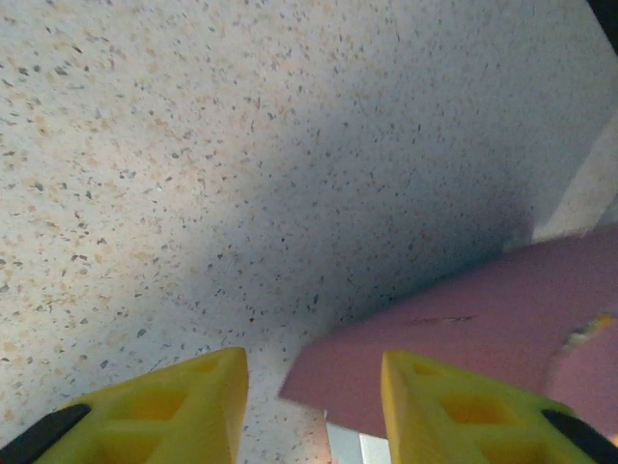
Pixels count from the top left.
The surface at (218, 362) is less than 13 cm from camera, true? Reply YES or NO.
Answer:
YES
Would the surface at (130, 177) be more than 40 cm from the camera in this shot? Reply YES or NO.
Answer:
NO
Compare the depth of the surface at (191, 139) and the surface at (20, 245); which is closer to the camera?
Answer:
The surface at (20, 245) is closer.
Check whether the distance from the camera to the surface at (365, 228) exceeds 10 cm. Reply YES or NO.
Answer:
YES
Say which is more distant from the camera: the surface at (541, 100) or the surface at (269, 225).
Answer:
I'd go with the surface at (541, 100).
